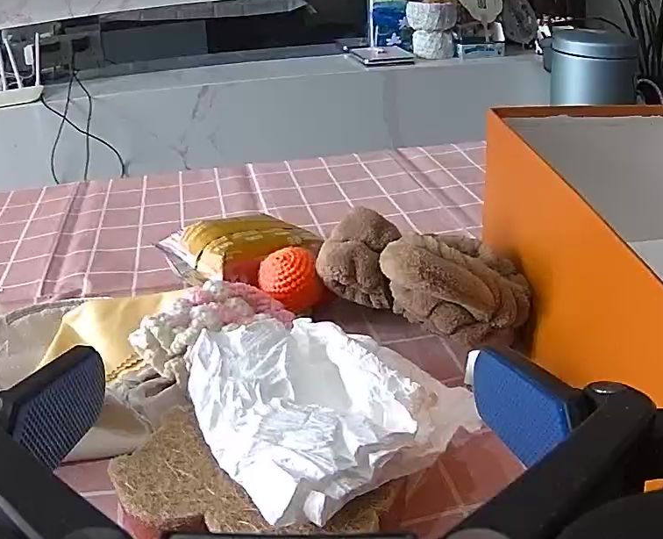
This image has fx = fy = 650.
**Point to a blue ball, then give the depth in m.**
The camera can't see the blue ball from here.

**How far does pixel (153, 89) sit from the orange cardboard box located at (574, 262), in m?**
1.471 m or so.

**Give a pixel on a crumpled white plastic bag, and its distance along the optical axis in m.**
(310, 423), 0.252 m

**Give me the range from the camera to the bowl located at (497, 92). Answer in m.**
There isn't a bowl in this view.

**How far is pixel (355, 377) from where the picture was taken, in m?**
Approximately 0.281 m.

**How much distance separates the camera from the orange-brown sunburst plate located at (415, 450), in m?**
I don't see an orange-brown sunburst plate.

